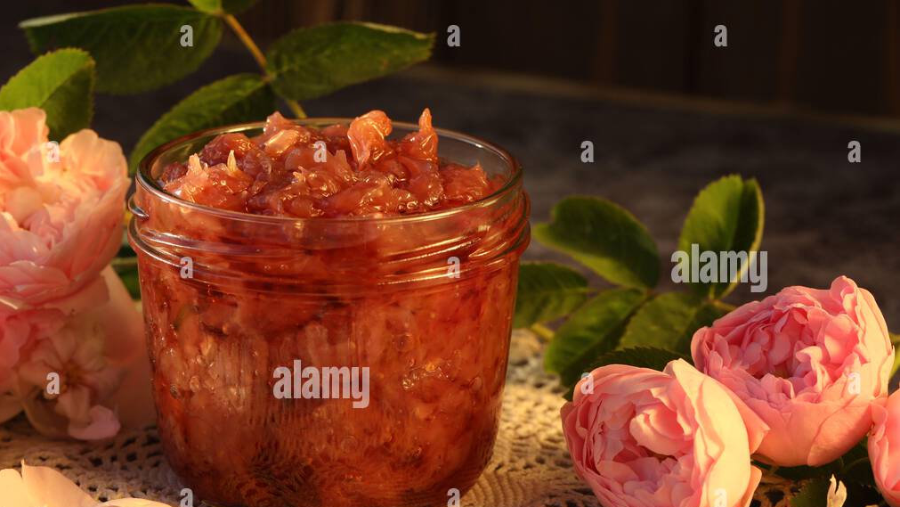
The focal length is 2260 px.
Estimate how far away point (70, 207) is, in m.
0.496
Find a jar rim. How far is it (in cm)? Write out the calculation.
Pixel: (324, 120)
Edges: (136, 173), (522, 176)
Span in pixels = sqrt((522 - 136)^2 + (176 - 173)^2) = 386 px
Actual span ≈ 8.3 cm
Distance = focal length * actual span / span in pixels = 2260 * 8.3 / 386 = 48.6 cm
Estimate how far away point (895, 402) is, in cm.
44.9
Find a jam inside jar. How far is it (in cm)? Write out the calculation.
Pixel: (328, 342)
Edges: (150, 353), (507, 331)
Span in pixels = sqrt((507 - 150)^2 + (353 - 331)^2) = 358 px
Actual span ≈ 7.4 cm
Distance = focal length * actual span / span in pixels = 2260 * 7.4 / 358 = 46.7 cm
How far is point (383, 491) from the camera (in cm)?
47.8
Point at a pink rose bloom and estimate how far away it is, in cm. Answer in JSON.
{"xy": [24, 216], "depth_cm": 50.0}
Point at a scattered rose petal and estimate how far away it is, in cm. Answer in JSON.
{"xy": [67, 504], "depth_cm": 48.3}
